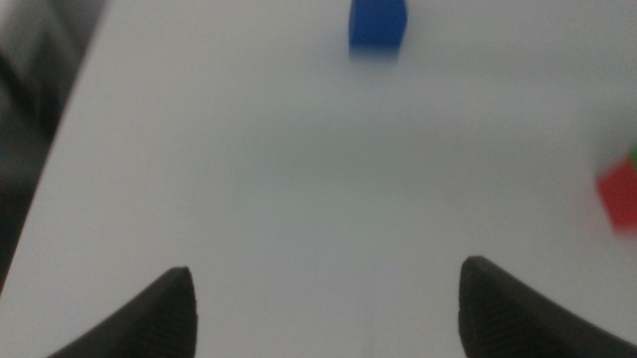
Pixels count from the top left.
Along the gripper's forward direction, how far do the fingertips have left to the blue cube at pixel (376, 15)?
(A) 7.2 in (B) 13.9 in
B

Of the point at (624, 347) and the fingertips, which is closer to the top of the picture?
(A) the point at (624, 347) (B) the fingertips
B

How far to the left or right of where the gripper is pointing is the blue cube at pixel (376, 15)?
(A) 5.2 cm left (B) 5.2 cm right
B

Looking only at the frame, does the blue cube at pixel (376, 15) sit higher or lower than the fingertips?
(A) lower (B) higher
B

